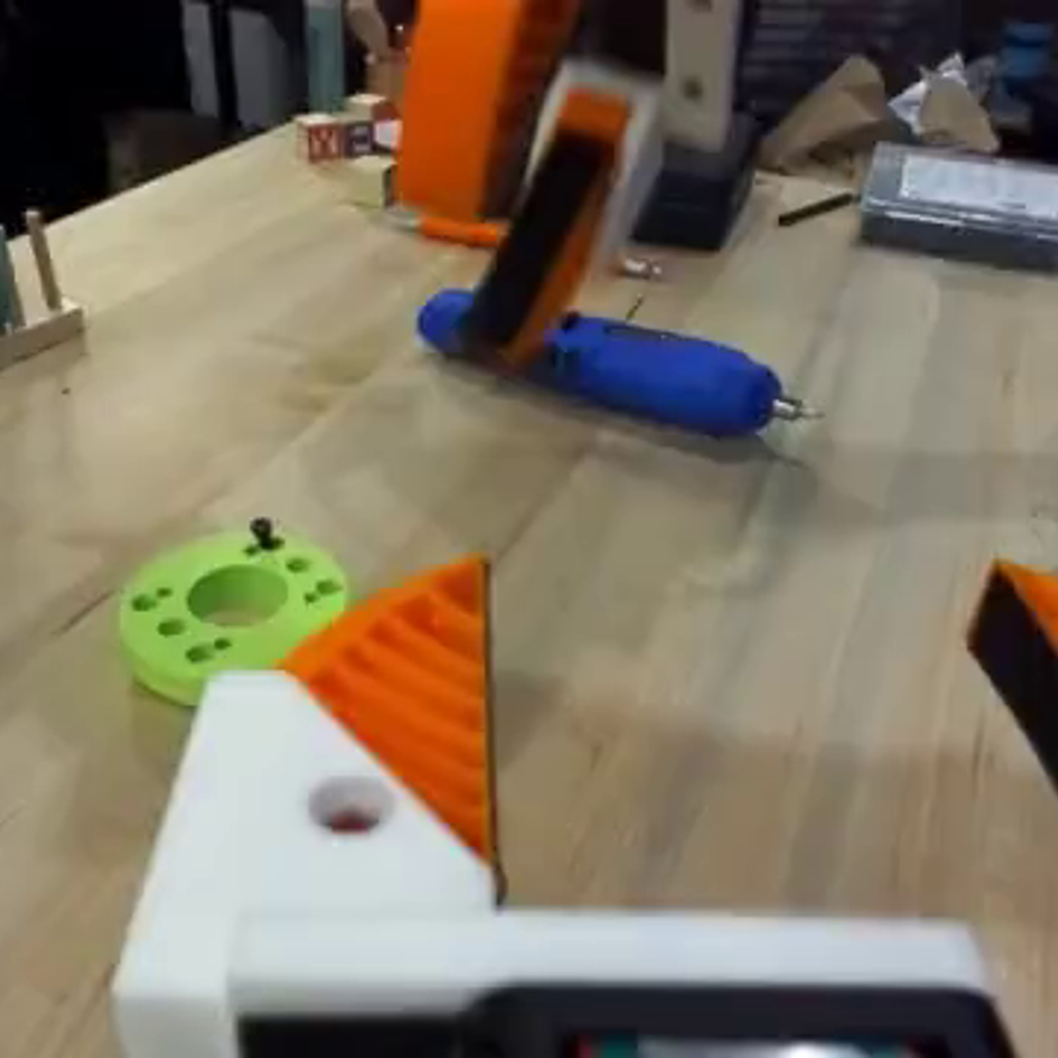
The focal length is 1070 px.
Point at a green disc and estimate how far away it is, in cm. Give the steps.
Pixel: (224, 603)
Endpoints: (127, 654), (331, 556)
Size in the image = √((331 - 127)² + (654 - 556)²) = 226 px
Real size ≈ 8.8 cm
Depth = focal length · real size / size in the image = 1070 · 8.8 / 226 = 41.7 cm
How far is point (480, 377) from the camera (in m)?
0.61
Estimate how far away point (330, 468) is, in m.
0.53
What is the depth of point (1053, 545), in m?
0.50
